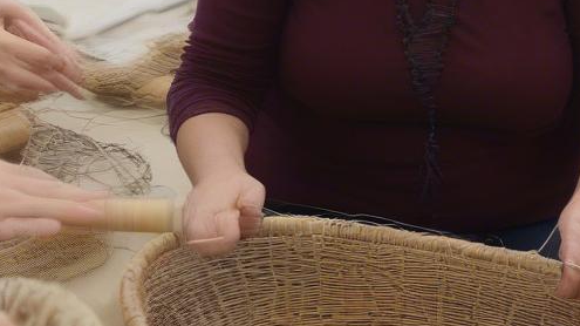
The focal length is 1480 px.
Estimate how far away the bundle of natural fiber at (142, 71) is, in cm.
203.9
